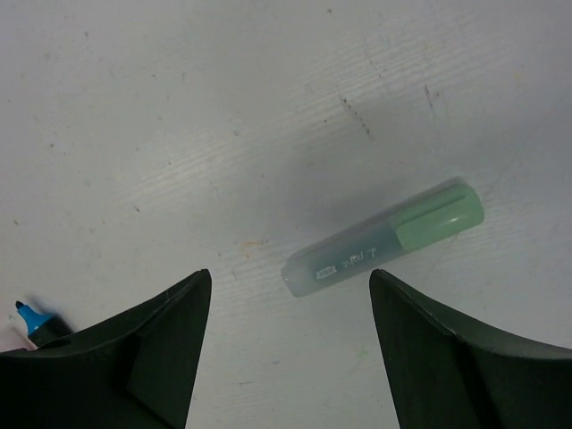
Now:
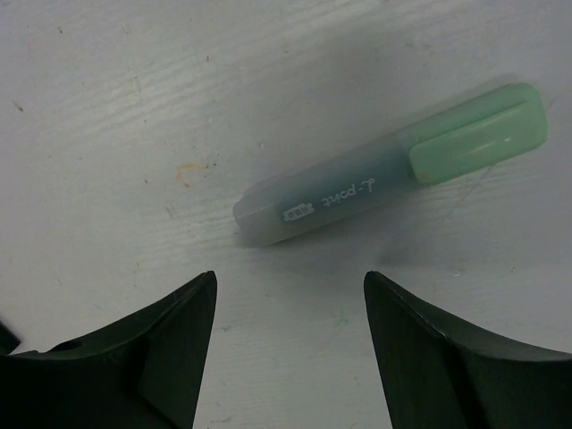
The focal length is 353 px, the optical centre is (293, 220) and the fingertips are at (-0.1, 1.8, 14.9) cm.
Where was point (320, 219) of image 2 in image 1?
[341, 277]
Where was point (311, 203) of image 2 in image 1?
[334, 265]
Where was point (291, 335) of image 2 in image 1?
[325, 366]
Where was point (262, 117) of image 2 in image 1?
[298, 210]
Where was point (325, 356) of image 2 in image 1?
[353, 382]
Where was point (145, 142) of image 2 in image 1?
[219, 228]
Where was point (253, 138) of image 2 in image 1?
[293, 223]
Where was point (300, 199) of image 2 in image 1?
[327, 263]
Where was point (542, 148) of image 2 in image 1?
[486, 222]
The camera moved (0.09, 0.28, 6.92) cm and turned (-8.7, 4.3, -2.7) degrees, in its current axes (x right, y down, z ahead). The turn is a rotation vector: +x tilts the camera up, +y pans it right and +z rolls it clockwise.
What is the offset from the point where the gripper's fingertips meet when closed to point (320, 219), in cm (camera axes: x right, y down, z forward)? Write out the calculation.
Same point in image 1: (341, 277)
Lens distortion: small
With the camera's turn undone = (341, 277) rotated by (8.7, -4.3, 2.7) degrees = (312, 224)
Disparity in x = 312 - 320 = -8 px, too small to triangulate
Depth by eye ≈ 14.2 cm
Right of the camera = (x - centre x) * depth / focal length = (320 - 293) * 14.2 / 353 = 1.1 cm
Down from the camera = (y - centre y) * depth / focal length = (219 - 220) * 14.2 / 353 = 0.0 cm
Offset = (right, down, depth) - fingertips = (1.1, 0.0, 14.2) - (-0.1, 1.8, 14.9) = (1.2, -1.8, -0.7) cm
Is that point where the fingertips would close? maybe
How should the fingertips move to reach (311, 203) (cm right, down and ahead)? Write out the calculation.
Same point in image 1: (334, 265)
Lens distortion: small
With the camera's turn undone = (334, 265) rotated by (8.7, -4.3, 2.7) degrees = (306, 212)
Disparity in y = 212 - 203 = 9 px, too small to triangulate
Depth by eye ≈ 14.1 cm
Right of the camera = (x - centre x) * depth / focal length = (311 - 293) * 14.1 / 353 = 0.7 cm
Down from the camera = (y - centre y) * depth / focal length = (203 - 220) * 14.1 / 353 = -0.7 cm
Offset = (right, down, depth) - fingertips = (0.7, -0.7, 14.1) - (-0.1, 1.8, 14.9) = (0.8, -2.5, -0.8) cm
Is that point where the fingertips would close? no
